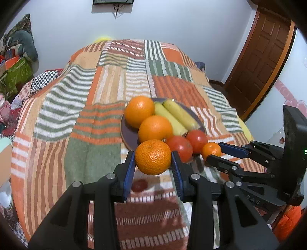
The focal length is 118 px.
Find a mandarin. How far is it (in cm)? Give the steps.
Position in the image: (153, 156)
Endpoints: (134, 157), (171, 157)
Size in pixels = 171 - 134 = 37 px
Actual size: about 3.7 cm
Distance from the camera = focal length * actual size / size in pixels = 118 * 3.7 / 37 = 11.8 cm
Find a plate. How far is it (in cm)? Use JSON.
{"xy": [128, 134], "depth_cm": 22.9}
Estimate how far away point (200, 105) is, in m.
0.355
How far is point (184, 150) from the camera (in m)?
0.175
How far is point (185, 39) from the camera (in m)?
1.190
